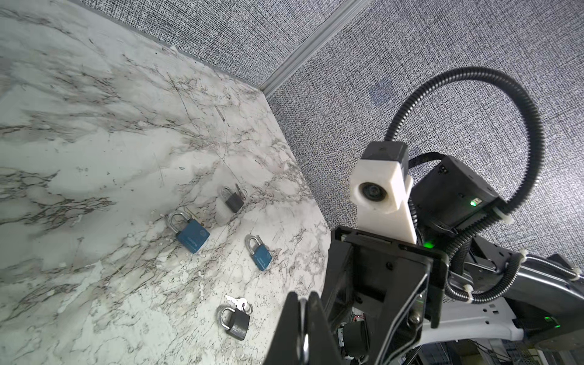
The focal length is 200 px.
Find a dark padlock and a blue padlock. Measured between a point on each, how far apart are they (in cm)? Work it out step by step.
Dark padlock: pixel (238, 325), depth: about 29.8 cm
Blue padlock: pixel (193, 236), depth: about 30.0 cm
Gap across the image: about 13.7 cm
Depth gap = 30.0 - 29.8 = 0.2 cm
Straight-line distance = sqrt(gap across the image^2 + depth gap^2) = sqrt(13.7^2 + 0.2^2) = 13.7 cm
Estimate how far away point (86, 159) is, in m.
0.25
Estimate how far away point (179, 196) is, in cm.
32.4
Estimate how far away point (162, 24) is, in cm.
44.9
